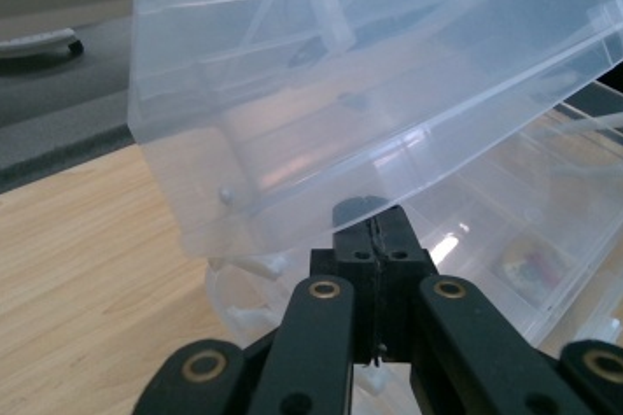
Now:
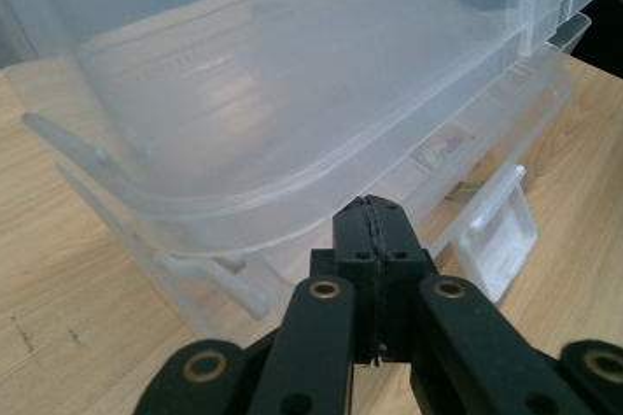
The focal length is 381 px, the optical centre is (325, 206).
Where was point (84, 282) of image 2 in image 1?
hidden
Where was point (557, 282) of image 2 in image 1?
out of view
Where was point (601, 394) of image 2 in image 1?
on the gripper
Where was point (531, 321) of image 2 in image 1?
out of view
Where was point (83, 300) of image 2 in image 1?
hidden
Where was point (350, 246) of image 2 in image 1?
on the gripper
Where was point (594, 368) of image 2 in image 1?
on the gripper
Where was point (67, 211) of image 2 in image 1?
[178, 299]
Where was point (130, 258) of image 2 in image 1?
hidden
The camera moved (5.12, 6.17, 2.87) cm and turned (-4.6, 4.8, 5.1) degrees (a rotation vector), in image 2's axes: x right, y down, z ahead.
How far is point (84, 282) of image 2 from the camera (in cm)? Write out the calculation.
Match in image 1: hidden, so can't triangulate
Depth ≈ 25.5 cm
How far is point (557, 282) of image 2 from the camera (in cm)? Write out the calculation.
Match in image 1: out of view, so can't triangulate
Depth ≈ 29.9 cm
